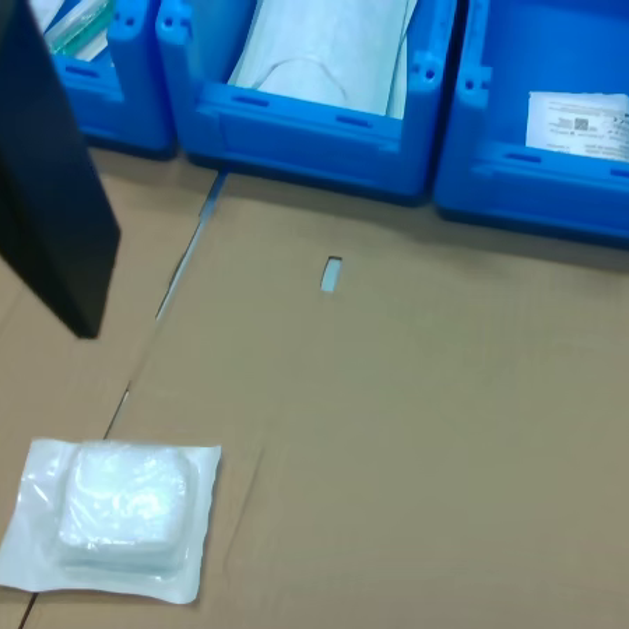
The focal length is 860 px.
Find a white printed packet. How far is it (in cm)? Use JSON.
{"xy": [109, 517], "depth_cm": 36.1}
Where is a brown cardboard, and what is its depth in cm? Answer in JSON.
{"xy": [516, 454], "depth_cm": 43.2}
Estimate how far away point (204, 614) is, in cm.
36.6
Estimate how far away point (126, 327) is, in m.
0.46
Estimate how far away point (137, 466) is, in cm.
37.5
